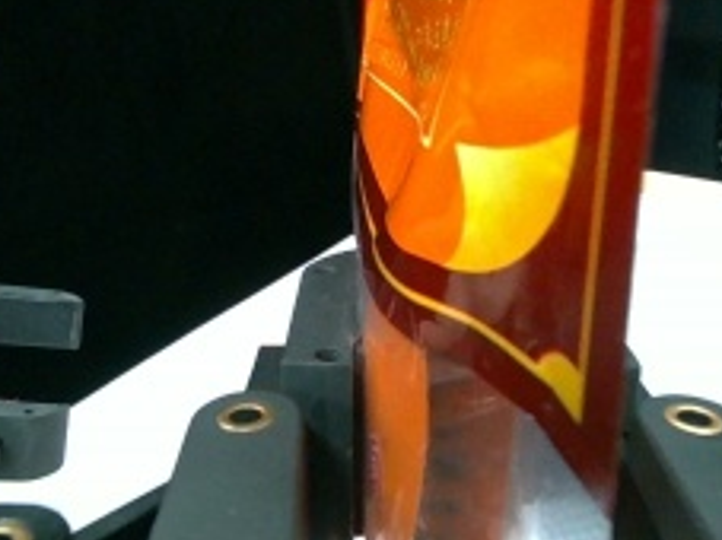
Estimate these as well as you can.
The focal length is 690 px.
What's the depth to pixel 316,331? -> Estimated at 0.091 m.
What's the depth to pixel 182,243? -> Estimated at 1.226 m.
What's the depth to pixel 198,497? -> Estimated at 0.063 m.
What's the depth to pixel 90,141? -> Estimated at 1.075 m.
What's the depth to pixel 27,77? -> Estimated at 0.995 m.
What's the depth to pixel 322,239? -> Estimated at 1.433 m.
